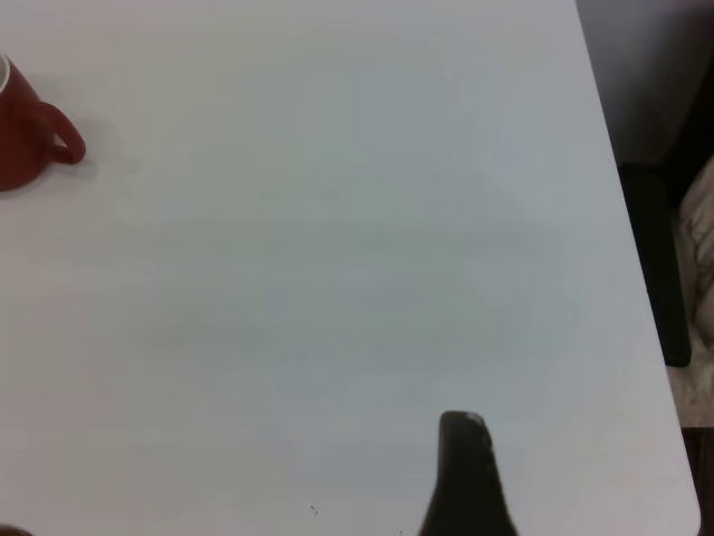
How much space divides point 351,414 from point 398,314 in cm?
8.6

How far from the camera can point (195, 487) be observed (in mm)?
456

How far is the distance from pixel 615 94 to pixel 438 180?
2.212 ft

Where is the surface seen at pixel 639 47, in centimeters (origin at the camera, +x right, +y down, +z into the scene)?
(43.0, -33.7, 102.0)

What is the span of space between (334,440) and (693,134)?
2.289ft

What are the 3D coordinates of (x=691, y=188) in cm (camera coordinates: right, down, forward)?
(43.7, -11.0, 87.9)

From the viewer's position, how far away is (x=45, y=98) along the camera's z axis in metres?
0.619

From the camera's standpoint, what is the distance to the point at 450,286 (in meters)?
0.528

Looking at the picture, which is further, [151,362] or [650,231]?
[650,231]

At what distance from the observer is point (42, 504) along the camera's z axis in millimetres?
451

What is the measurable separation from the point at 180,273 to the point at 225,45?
0.812 feet

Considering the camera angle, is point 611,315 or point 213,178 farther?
point 213,178

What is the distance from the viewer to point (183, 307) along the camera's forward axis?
1.704ft

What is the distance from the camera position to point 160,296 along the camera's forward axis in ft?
1.719

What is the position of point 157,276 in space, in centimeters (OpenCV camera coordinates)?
(-15.1, 0.2, 53.2)

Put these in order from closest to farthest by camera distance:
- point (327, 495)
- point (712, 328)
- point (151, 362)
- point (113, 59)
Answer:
1. point (327, 495)
2. point (151, 362)
3. point (113, 59)
4. point (712, 328)

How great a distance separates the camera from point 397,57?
2.112ft

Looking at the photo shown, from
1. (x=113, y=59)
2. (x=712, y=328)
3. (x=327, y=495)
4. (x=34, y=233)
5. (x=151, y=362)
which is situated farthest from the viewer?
(x=712, y=328)

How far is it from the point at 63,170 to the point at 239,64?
18.6 centimetres

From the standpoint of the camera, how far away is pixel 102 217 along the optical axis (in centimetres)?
55.8

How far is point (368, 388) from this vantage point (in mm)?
489

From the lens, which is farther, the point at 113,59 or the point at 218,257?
the point at 113,59

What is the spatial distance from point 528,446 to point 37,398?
34.6 cm
